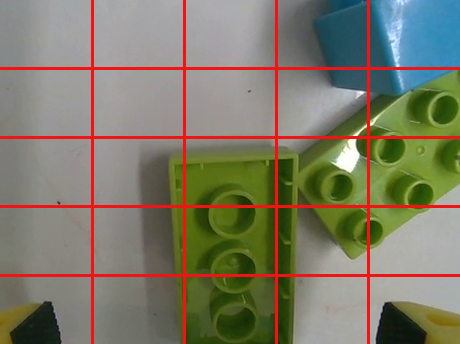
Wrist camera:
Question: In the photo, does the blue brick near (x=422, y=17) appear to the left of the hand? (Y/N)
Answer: N

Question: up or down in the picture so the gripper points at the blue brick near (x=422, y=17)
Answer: up

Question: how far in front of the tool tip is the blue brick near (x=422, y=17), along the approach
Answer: ~1 cm

